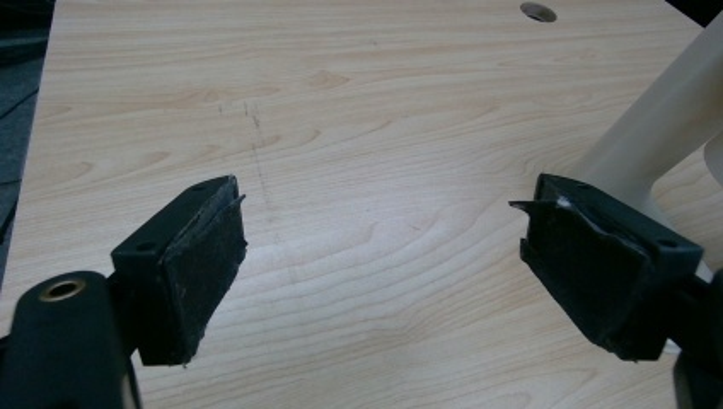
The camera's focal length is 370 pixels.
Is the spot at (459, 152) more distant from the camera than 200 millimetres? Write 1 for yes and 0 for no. 1
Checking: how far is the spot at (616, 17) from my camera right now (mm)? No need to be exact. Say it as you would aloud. Five hundred ten millimetres
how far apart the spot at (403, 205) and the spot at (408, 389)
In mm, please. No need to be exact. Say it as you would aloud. One hundred twenty-six millimetres
